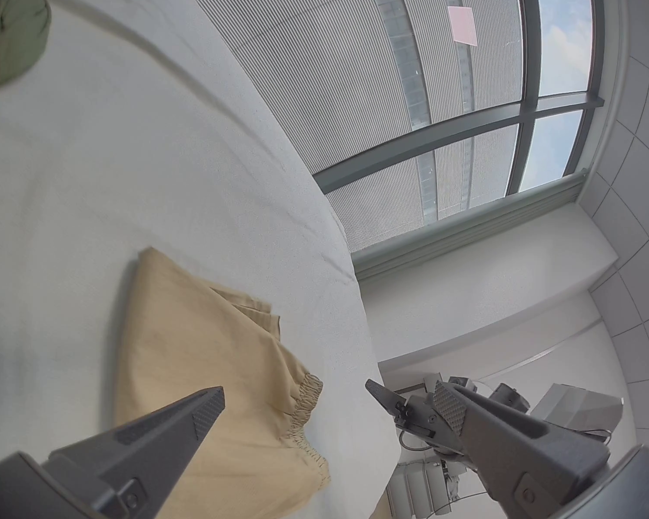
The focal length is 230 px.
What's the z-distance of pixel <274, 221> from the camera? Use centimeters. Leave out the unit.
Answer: 50
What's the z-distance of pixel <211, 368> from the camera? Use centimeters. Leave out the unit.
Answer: 17
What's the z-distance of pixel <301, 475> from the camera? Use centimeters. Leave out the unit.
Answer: 17
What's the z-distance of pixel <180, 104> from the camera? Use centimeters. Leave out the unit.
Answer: 29
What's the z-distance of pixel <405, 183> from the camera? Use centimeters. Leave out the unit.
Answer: 149
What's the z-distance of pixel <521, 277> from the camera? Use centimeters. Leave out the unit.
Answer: 159
